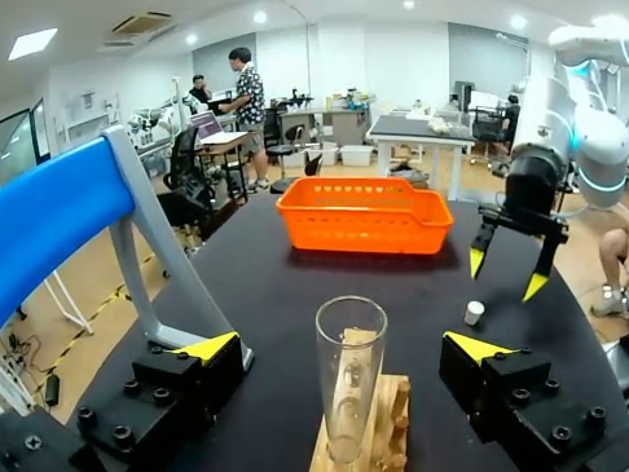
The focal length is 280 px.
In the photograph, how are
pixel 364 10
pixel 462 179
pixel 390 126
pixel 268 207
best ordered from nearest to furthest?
pixel 268 207 < pixel 390 126 < pixel 462 179 < pixel 364 10

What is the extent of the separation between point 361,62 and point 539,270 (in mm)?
4910

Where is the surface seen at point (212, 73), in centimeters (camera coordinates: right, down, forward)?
(-229.7, -353.3, 495.2)

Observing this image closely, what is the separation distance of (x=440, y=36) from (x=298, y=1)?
2.625m

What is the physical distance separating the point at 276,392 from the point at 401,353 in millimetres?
147

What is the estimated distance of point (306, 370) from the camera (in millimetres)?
279

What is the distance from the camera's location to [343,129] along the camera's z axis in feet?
11.653

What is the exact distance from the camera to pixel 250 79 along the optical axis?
235.0 cm

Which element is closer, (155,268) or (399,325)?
(399,325)

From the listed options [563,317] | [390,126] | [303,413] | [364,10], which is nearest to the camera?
[303,413]

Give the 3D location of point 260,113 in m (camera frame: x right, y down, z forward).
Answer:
(-0.571, -1.258, 2.594)

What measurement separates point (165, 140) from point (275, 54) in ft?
10.223

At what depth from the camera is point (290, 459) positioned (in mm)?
188

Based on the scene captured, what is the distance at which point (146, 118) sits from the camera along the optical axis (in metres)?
2.457

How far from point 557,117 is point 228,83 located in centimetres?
608.7

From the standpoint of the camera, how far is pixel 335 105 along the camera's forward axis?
378.5cm

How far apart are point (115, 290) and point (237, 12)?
3.901m

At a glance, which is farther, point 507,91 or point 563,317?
point 507,91

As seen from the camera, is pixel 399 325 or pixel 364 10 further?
pixel 364 10

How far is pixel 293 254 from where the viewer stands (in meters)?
0.483

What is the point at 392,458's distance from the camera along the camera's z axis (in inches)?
5.35

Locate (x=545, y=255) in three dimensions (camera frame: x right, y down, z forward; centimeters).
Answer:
(27.6, 2.4, 24.4)

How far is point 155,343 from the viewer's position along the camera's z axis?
314 mm
